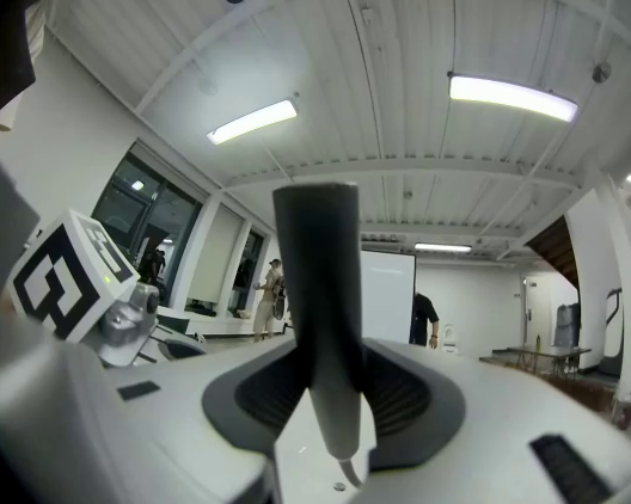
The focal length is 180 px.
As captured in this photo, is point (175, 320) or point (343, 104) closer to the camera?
point (343, 104)

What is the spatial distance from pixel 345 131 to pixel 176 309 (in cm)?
371.4

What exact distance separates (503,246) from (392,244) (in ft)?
9.373

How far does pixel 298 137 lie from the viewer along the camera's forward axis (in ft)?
6.778

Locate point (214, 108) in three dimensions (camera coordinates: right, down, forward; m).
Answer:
(-1.223, -1.647, 1.625)

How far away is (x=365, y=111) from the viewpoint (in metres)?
1.519

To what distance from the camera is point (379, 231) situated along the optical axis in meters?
3.649

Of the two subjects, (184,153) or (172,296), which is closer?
(184,153)

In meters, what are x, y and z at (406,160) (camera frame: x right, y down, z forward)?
(1.118, -1.142, 1.904)

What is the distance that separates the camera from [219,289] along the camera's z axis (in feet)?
12.048

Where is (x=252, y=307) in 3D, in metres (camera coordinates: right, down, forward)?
(-1.594, 1.400, 4.401)

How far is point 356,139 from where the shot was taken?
6.196 feet

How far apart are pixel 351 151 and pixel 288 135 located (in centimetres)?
84.0

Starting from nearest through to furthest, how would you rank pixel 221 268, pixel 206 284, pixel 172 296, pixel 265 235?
pixel 172 296, pixel 206 284, pixel 221 268, pixel 265 235

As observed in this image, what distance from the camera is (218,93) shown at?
4.726 ft

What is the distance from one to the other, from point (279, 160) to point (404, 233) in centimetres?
274.8

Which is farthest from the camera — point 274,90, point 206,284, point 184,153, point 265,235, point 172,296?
point 265,235

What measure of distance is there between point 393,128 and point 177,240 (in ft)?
12.964

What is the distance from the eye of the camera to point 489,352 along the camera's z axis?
9.810ft

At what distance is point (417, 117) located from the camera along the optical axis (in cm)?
138.9

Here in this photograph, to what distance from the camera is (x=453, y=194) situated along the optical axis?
2239 mm

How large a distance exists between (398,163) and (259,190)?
8.546 feet
